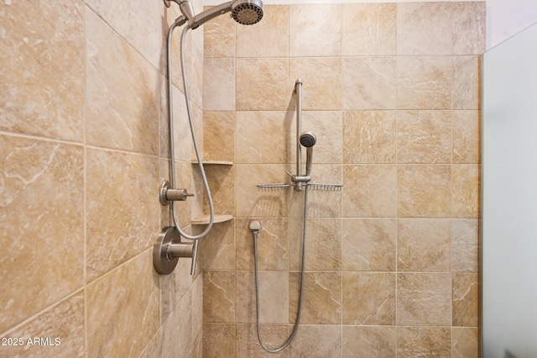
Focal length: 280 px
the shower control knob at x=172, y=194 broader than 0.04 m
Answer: yes
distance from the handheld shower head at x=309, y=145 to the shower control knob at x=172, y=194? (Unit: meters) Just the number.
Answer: 0.67
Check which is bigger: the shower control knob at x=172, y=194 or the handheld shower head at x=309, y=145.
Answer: handheld shower head
